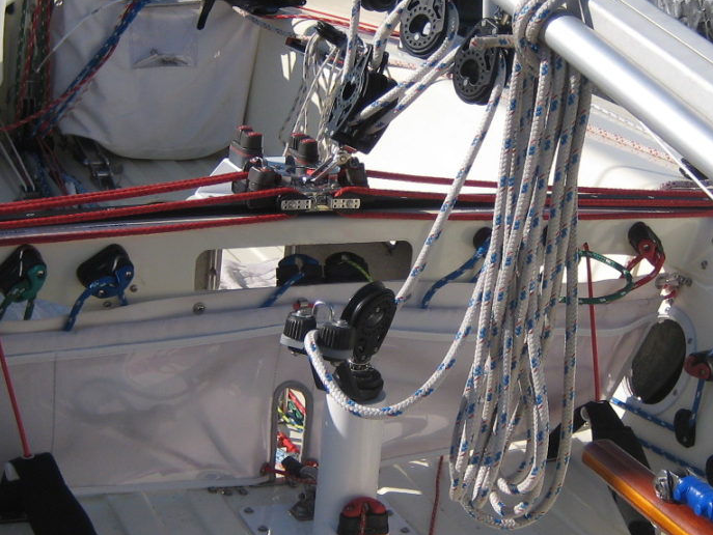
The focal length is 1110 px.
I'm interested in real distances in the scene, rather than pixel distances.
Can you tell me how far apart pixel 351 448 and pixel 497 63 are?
30.7 inches

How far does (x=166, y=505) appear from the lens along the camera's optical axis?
7.16 feet

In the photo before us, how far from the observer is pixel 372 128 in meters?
2.03

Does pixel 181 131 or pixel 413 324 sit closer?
pixel 413 324

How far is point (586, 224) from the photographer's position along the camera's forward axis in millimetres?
2229

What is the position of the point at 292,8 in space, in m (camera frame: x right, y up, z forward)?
(-0.24, 0.97, 4.22)

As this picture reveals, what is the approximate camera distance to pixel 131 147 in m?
4.36

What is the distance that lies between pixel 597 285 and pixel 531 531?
22.6 inches

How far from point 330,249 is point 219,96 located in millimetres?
1503

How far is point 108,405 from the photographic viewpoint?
2077mm

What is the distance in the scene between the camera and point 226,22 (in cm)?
420

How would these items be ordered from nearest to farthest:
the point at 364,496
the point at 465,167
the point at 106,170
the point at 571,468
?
the point at 465,167 < the point at 364,496 < the point at 571,468 < the point at 106,170

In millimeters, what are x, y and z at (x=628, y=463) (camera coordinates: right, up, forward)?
(512, -370, 2058)

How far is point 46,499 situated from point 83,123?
2.59 m

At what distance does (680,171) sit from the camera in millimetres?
2584

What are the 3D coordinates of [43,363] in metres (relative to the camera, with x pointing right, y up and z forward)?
(-0.55, -0.17, 1.98)

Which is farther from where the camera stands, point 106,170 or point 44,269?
point 106,170

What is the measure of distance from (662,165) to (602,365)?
21.1 inches

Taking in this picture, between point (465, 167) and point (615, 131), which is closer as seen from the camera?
point (465, 167)

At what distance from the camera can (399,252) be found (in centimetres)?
300

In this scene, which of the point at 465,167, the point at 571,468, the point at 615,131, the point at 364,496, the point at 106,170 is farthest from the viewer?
the point at 106,170

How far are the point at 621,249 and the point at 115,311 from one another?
3.47 ft

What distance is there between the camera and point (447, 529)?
2.23 metres
